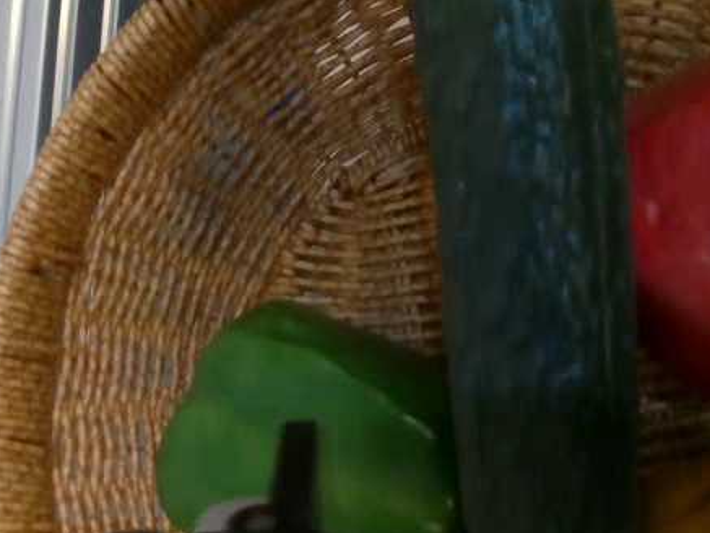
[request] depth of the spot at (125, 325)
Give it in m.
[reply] 0.285 m
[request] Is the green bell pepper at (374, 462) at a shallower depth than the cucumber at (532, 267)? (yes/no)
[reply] no
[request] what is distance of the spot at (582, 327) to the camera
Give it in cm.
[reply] 18.5 cm
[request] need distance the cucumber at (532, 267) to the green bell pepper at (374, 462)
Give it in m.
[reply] 0.066 m
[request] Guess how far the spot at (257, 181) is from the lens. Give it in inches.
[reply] 11.5 in
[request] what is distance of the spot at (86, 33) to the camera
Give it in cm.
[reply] 39.3 cm
